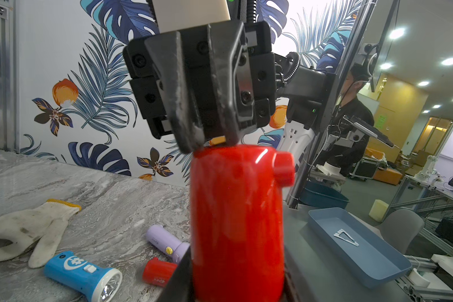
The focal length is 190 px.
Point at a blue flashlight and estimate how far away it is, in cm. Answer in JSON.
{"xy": [93, 280], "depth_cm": 29.3}
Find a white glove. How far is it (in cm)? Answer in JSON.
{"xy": [23, 227], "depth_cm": 34.9}
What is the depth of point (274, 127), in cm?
72.5
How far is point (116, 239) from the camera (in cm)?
41.6
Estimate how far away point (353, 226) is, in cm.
70.4
